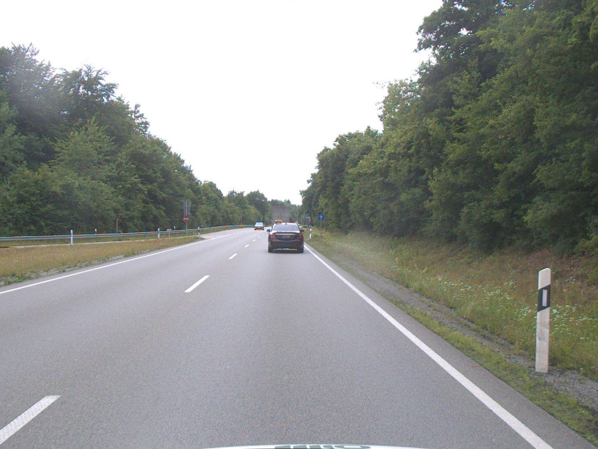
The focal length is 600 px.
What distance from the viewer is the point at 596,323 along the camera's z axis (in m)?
10.4

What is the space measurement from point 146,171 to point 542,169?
62.6m

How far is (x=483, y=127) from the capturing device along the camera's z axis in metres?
20.2

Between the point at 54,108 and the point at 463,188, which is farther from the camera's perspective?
the point at 54,108

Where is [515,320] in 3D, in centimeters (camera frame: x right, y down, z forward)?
(303, 129, 852)

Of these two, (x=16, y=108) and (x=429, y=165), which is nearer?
(x=429, y=165)

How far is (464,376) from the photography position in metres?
6.16

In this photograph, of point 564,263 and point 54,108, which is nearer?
point 564,263

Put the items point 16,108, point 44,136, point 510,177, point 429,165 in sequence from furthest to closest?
point 44,136
point 16,108
point 429,165
point 510,177

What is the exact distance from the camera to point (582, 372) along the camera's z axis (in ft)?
21.5

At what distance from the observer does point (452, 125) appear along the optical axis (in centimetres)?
2253

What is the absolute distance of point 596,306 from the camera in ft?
36.8

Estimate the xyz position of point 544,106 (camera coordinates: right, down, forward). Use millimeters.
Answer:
(5903, -2709, 14578)

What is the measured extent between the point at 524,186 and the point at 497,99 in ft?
10.3

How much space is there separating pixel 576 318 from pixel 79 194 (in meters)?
53.9

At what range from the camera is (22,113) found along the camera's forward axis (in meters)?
71.2

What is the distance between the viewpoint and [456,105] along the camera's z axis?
2188cm

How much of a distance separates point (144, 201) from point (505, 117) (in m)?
61.2

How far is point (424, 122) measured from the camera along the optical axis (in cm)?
2389

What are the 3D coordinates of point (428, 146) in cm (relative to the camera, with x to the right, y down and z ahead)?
(611, -352, 2848)

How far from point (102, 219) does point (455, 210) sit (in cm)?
4863

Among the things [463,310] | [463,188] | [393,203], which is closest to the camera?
[463,310]

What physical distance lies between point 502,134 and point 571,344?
12.6 m
